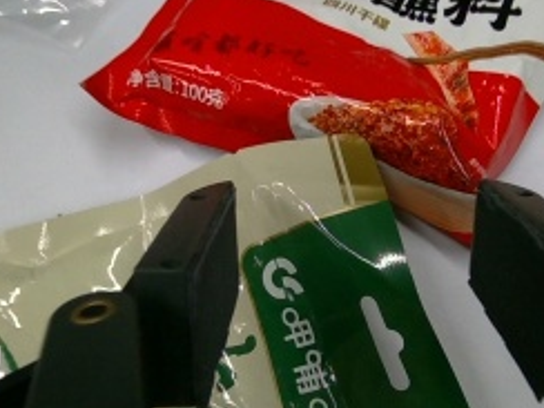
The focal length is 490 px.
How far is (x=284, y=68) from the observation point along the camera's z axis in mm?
151

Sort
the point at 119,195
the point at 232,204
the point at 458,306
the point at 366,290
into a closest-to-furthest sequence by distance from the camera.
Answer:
the point at 232,204 < the point at 366,290 < the point at 458,306 < the point at 119,195

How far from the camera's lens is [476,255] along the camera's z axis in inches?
3.80

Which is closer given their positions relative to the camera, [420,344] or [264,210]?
[420,344]

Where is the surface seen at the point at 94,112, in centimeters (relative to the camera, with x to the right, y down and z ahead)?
(-6.5, -3.4, 18.5)

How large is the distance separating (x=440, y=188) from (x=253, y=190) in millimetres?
55

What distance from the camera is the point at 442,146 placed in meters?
0.138

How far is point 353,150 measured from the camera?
139 mm

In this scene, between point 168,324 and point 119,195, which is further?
point 119,195

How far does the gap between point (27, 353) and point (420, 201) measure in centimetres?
12.2

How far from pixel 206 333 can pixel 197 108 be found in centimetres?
9.9

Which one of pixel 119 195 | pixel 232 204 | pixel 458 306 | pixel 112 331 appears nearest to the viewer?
pixel 112 331

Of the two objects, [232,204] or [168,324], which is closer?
[168,324]

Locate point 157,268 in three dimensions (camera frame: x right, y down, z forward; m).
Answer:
(-0.016, 0.009, 0.071)

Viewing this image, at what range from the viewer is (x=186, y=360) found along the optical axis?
2.83 inches

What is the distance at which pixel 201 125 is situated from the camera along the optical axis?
0.541 feet

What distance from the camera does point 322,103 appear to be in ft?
0.473

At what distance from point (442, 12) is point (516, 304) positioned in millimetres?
131

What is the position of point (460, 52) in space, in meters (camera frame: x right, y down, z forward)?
(0.066, -0.053, 0.162)

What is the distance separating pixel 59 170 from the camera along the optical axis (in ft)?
0.581

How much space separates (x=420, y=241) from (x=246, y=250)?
56 millimetres

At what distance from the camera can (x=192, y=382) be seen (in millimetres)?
72

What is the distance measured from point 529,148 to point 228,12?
4.51 inches
